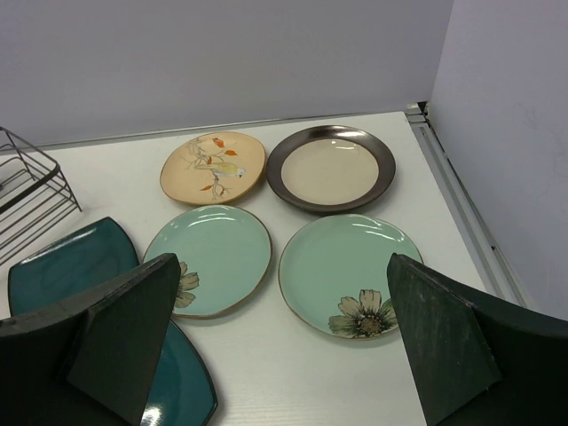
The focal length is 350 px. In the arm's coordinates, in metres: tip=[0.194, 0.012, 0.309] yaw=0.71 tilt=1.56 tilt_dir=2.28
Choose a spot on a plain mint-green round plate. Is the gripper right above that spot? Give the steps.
Plain mint-green round plate: pixel (332, 271)
Going straight down, the gripper lands at: (313, 413)
Error right in the image ≈ 0.036 m
Error up in the image ≈ 0.175 m
Image right, in the arm's axes = (cos(yaw), sin(yaw)) = (cos(0.71), sin(0.71)) = (0.758, 0.652)
Image up, in the arm's axes = (-sin(yaw), cos(yaw)) = (-0.652, 0.758)
Move = error right · image right + error up · image up = 0.036 · (0.758, 0.652) + 0.175 · (-0.652, 0.758) = (-0.087, 0.156) m
Target = tip + move = (0.194, 0.012) + (-0.087, 0.156) = (0.107, 0.168) m
Length of the move = √((-0.087)² + 0.156²) = 0.179 m
Lined up (within 0.02 m)? 0.179 ≥ 0.02, so no
